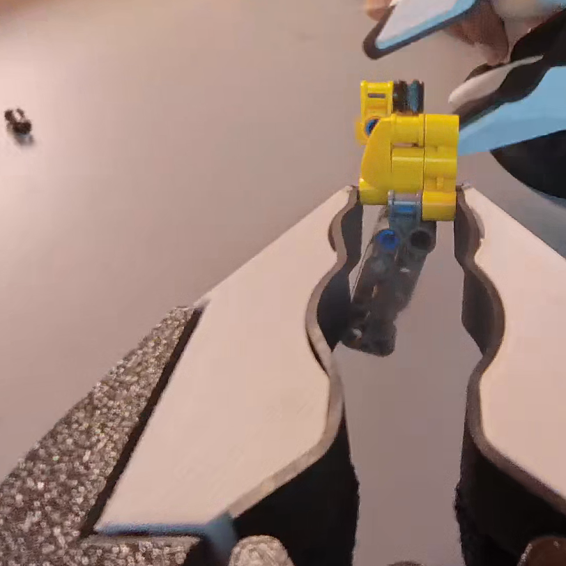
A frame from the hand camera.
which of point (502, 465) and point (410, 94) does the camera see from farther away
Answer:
point (410, 94)
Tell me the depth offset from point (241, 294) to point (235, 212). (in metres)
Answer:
0.154 m
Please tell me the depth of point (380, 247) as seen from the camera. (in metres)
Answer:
0.140 m
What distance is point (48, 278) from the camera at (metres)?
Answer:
0.217 m
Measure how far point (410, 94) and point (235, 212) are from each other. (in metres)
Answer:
0.134 m
